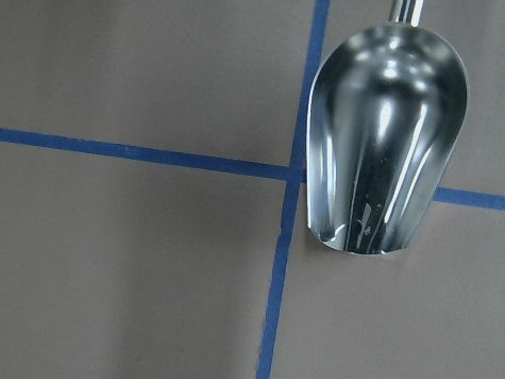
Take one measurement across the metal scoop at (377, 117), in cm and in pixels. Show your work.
True size ~ 9.6 cm
Edge pixels: (310, 94), (453, 144)
Size in the image = sqrt((453 - 310)**2 + (144 - 94)**2) = 151 px
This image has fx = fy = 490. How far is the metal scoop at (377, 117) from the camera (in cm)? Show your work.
Depth = focal length * true size / size in the image = 490 * 9.6 / 151 = 31.2 cm
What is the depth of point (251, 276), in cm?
35.7
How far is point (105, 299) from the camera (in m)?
0.367
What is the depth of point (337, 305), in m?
0.351
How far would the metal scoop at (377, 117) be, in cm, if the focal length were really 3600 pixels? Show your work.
Depth = focal length * true size / size in the image = 3600 * 9.6 / 151 = 228.9 cm
